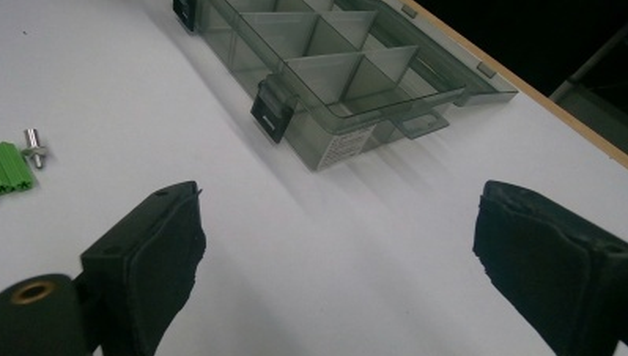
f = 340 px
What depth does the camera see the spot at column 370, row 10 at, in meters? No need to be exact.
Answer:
0.28 meters.
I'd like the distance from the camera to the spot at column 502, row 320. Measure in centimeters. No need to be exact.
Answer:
17 centimeters.
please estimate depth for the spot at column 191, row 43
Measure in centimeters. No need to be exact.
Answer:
24 centimeters.
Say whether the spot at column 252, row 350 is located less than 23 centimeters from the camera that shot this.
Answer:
Yes.
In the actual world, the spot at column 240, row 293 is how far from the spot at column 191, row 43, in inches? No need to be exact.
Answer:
7 inches.
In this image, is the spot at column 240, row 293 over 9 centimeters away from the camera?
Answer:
Yes.
